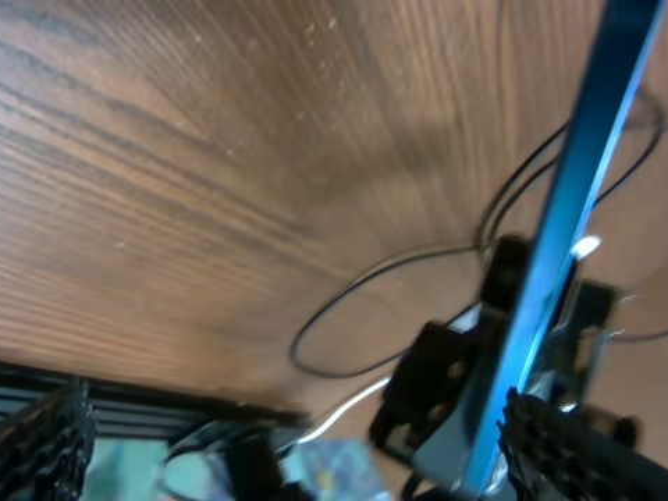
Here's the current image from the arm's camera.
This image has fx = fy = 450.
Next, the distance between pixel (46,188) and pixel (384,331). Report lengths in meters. 0.40 m
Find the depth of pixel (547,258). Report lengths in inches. 5 in
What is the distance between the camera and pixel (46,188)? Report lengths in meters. 0.20 m
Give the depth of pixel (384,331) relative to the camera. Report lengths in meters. 0.53 m
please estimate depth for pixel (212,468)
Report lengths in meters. 0.49 m
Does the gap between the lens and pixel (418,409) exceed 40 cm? no
